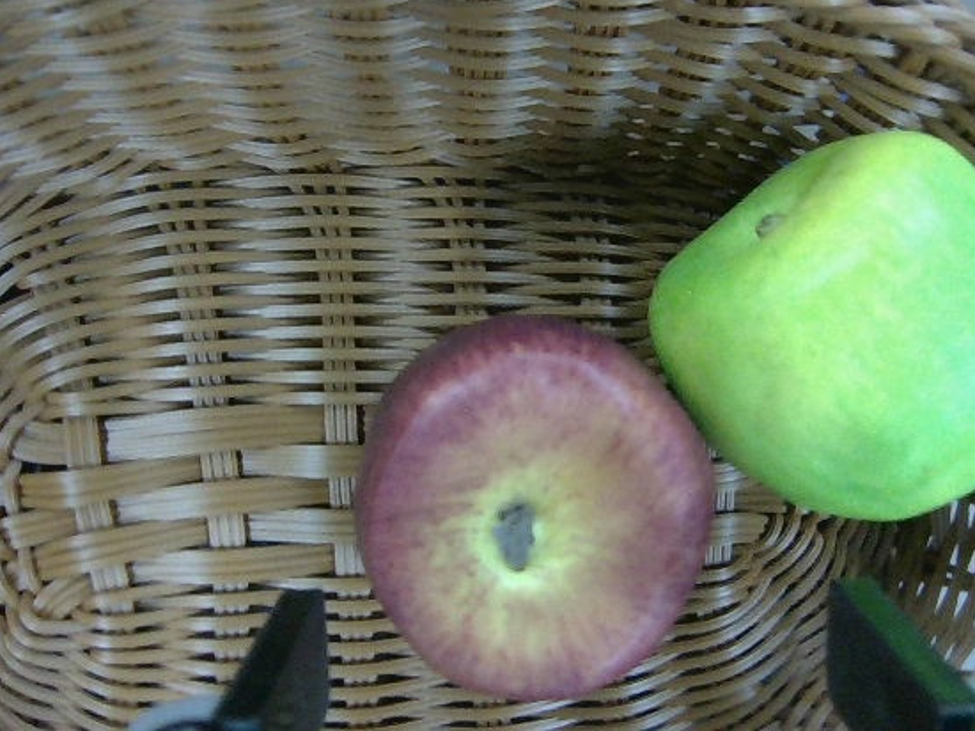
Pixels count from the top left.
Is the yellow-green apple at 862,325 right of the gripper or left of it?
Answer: Right
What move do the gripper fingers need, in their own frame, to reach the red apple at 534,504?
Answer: Left by 0.7cm, up by 2.1cm, back by 0.5cm
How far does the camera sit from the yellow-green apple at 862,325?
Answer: Approximately 16.2cm
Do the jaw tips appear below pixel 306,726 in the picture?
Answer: No
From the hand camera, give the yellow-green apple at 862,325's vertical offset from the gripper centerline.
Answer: Up by 5.3cm
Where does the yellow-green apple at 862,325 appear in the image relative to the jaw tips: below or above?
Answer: Above
